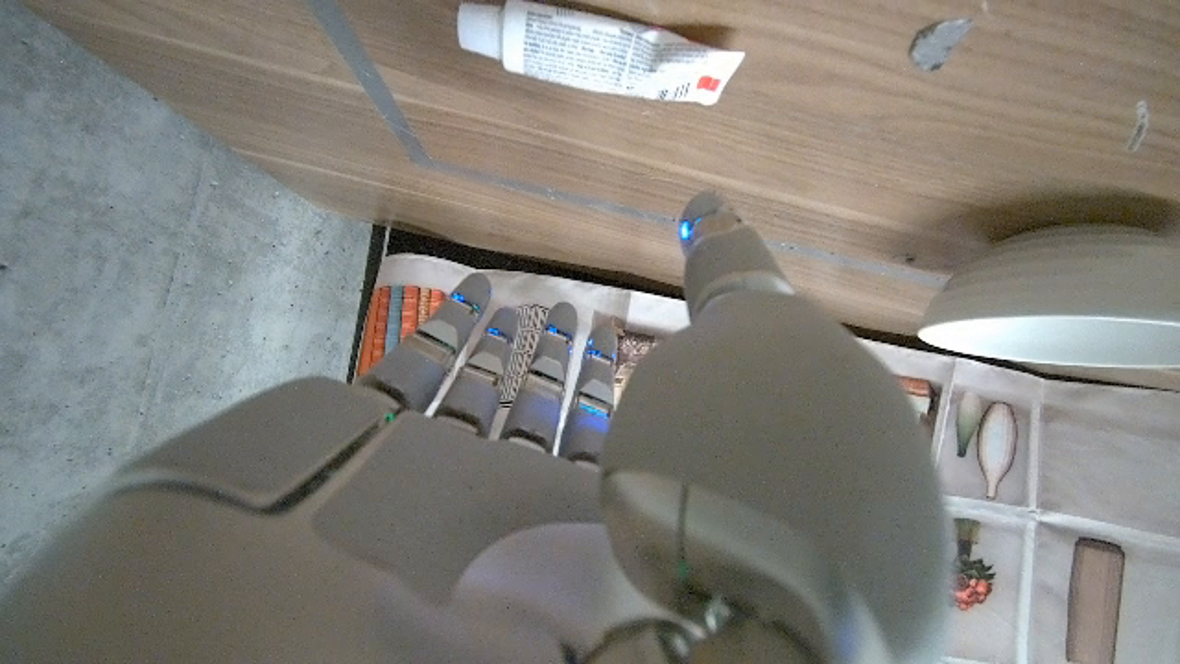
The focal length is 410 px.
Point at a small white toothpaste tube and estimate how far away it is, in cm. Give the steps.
Pixel: (576, 48)
Opposite edges: (458, 24), (727, 81)
Apparent span = sqrt((727 - 458)^2 + (81 - 24)^2) = 275 px
Real span: about 11.8 cm
Distance = focal length * real span / apparent span = 410 * 11.8 / 275 = 17.6 cm
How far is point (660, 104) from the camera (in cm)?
21.9
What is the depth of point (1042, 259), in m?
0.23
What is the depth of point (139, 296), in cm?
37.4
